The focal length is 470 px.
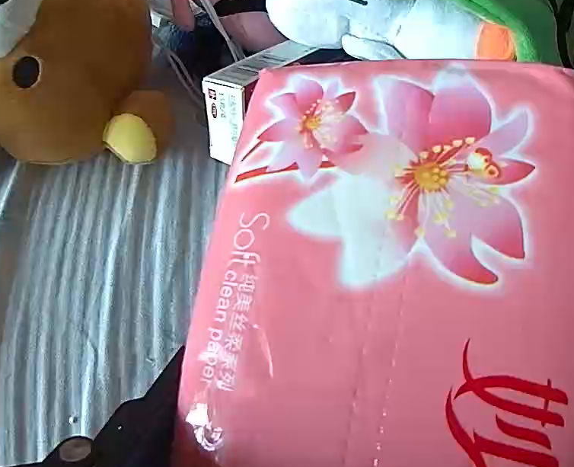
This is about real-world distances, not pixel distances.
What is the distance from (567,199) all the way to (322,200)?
0.050 metres

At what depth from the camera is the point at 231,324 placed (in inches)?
3.79

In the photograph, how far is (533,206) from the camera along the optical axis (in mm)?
79

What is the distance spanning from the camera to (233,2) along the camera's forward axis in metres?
0.226

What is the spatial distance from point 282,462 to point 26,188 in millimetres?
235

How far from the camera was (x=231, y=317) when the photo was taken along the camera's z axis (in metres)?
0.097

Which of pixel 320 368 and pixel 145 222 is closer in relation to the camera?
pixel 320 368

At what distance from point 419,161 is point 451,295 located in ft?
0.094

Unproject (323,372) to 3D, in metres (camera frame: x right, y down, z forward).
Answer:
(0.006, 0.026, 0.085)

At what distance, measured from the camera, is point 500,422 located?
7.0 cm

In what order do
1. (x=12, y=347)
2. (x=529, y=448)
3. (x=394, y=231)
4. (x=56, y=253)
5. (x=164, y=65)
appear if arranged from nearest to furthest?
(x=529, y=448)
(x=394, y=231)
(x=12, y=347)
(x=56, y=253)
(x=164, y=65)

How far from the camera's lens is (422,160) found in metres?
0.091

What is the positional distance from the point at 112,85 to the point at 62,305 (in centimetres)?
11.1

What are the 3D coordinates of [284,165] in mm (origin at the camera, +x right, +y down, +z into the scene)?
(-1, -15, 105)

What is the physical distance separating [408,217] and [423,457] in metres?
0.045

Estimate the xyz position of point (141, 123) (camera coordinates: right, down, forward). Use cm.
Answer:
(-7.6, -5.5, 22.8)

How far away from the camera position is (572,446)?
63mm

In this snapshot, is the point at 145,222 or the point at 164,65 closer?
the point at 145,222

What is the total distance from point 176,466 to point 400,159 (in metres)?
0.081

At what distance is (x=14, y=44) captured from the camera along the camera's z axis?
0.617 feet

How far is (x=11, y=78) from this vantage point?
0.635 ft

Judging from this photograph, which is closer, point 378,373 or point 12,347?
point 378,373

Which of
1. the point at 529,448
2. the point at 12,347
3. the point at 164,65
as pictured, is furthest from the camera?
the point at 164,65
